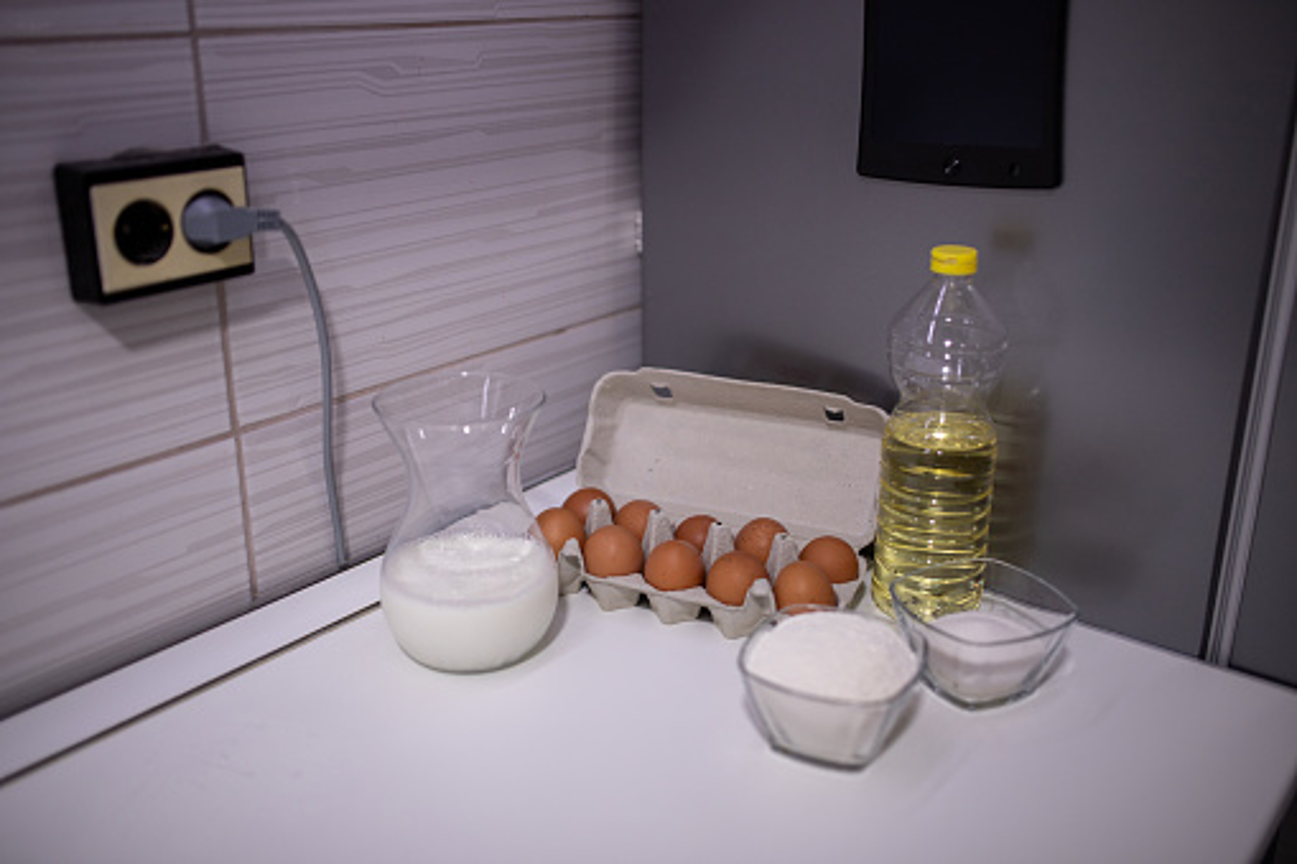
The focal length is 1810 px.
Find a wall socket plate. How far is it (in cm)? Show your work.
Position in the image: (146, 223)
Edge pixels: (64, 243), (245, 194)
Size in the image = sqrt((245 - 64)^2 + (243 - 194)^2) = 188 px
True size: about 11.9 cm
Distance = focal length * true size / size in the image = 1810 * 11.9 / 188 = 114.6 cm
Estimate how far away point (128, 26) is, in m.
1.143
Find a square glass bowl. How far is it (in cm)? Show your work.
Position in the image: (829, 681)
Edge pixels: (742, 674), (913, 691)
Size in the image = sqrt((913 - 742)^2 + (691 - 674)^2) = 172 px
True size: about 10.8 cm
Distance = focal length * true size / size in the image = 1810 * 10.8 / 172 = 113.7 cm
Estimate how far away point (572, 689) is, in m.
1.219
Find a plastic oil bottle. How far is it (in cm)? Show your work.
Position in the image: (938, 434)
Edge pixels: (923, 610), (956, 245)
Size in the image = sqrt((956 - 923)^2 + (610 - 245)^2) = 366 px
True size: about 26.5 cm
Distance = focal length * true size / size in the image = 1810 * 26.5 / 366 = 131.1 cm
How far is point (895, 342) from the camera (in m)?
1.354
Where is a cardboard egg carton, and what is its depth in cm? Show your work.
Position in the image: (724, 477)
Edge pixels: (579, 485), (877, 470)
Size in the image = sqrt((877 - 579)^2 + (485 - 470)^2) = 298 px
True size: about 23.4 cm
Distance = focal length * true size / size in the image = 1810 * 23.4 / 298 = 142.1 cm
